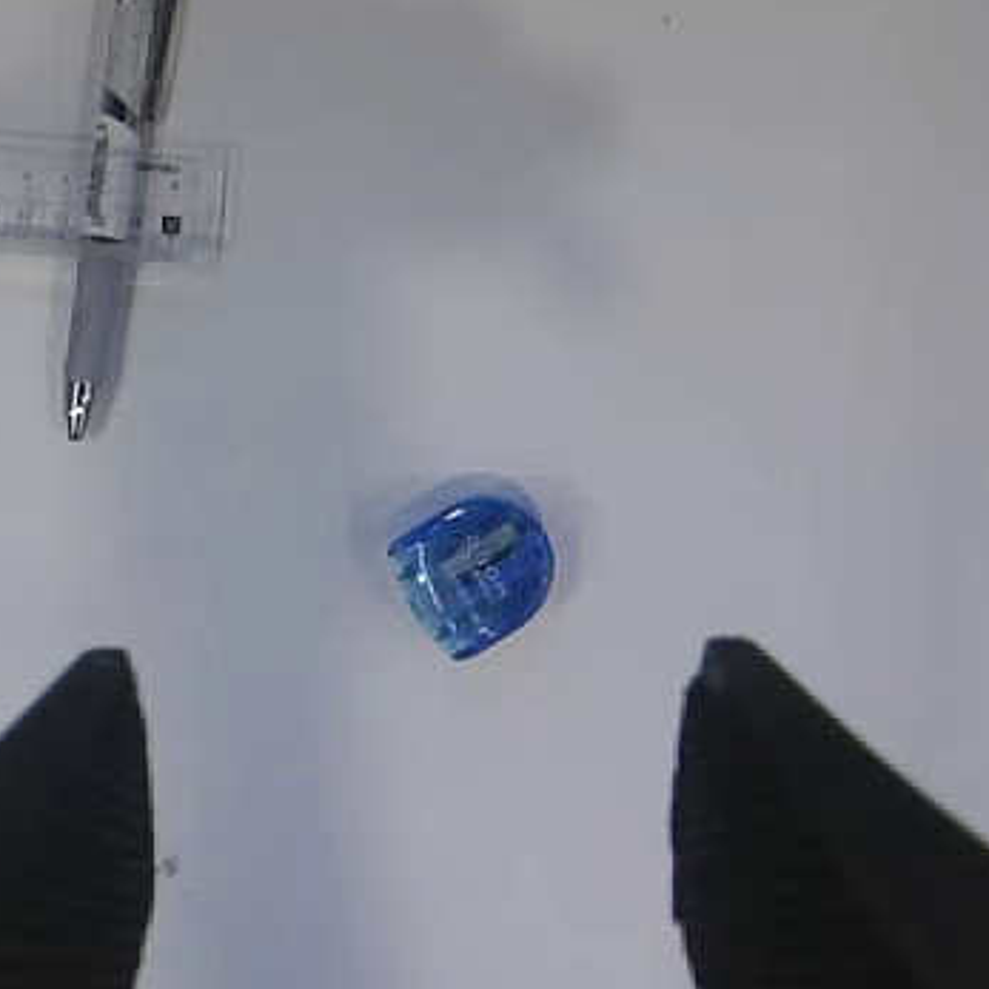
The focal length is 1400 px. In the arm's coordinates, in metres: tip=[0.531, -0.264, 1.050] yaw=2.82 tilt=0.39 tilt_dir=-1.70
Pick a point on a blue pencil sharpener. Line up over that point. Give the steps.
Blue pencil sharpener: pixel (477, 565)
Going straight down, the gripper lands at: (460, 444)
Offset right in the picture ≈ 0.005 m
Offset up in the picture ≈ -0.030 m
Picture right, in the arm's axes = (cos(yaw), sin(yaw)) = (cos(2.82), sin(2.82)) = (-0.949, 0.316)
Picture up, in the arm's axes = (-sin(yaw), cos(yaw)) = (-0.316, -0.949)
Move = offset right × picture right + offset up × picture up = 0.005 × (-0.949, 0.316) + (-0.030) × (-0.316, -0.949) = (0.005, 0.030) m
New position = tip + move = (0.531, -0.264) + (0.005, 0.030) = (0.536, -0.234) m
Length of the move = √(0.005² + 0.030²) = 0.030 m
Lined up before moving (within 0.02 m)? 0.030 ≥ 0.02, so no
